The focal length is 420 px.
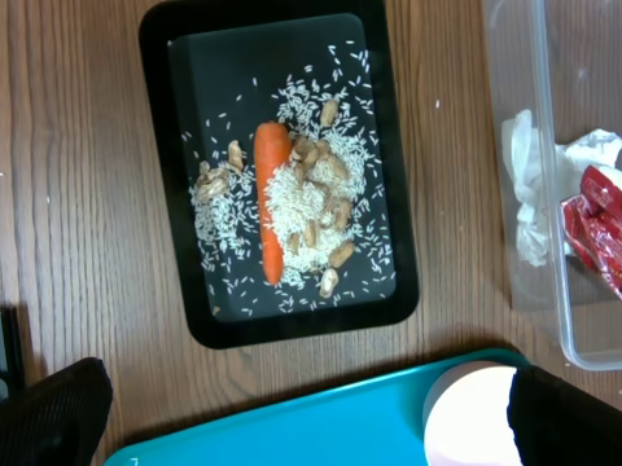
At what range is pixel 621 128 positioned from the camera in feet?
1.20

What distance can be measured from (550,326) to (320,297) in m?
0.20

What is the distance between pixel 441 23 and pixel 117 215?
0.32 meters

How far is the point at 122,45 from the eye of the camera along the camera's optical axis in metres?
0.35

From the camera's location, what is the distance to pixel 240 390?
37.9 centimetres

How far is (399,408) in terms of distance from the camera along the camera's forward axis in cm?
38.0

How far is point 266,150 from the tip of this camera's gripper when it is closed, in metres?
0.26

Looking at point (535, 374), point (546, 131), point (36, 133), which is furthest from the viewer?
point (36, 133)

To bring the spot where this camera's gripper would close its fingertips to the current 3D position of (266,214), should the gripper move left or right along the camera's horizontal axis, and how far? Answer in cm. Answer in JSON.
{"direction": "left", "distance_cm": 3.5}

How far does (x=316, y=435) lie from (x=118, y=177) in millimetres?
288

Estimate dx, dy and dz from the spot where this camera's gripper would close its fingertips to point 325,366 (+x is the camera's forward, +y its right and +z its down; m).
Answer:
(0.283, 0.014, 0.087)

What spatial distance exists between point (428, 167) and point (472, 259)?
0.09 m

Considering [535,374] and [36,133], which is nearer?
[535,374]

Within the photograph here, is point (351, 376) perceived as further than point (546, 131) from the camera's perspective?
Yes

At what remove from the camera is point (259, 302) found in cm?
37.0

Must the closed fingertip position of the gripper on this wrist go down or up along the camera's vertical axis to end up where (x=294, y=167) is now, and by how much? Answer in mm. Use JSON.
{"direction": "up", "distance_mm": 86}

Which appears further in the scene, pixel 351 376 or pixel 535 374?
pixel 351 376

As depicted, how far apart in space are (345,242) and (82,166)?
0.771 ft

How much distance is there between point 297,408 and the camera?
0.38 m

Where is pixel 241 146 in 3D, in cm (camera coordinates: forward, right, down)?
(35.7, -5.9, -7.3)

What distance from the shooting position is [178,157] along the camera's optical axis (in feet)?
1.17

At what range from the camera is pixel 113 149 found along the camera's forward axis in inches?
14.11

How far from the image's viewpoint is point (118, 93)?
35.4 centimetres

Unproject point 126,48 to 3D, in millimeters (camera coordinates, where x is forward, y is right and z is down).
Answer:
(351, -155, -155)

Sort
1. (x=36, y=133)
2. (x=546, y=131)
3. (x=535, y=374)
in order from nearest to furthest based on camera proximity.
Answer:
(x=535, y=374) < (x=546, y=131) < (x=36, y=133)

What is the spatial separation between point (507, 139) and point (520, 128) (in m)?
0.01

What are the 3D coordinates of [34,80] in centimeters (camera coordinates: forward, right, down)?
(35.2, -23.3, -12.8)
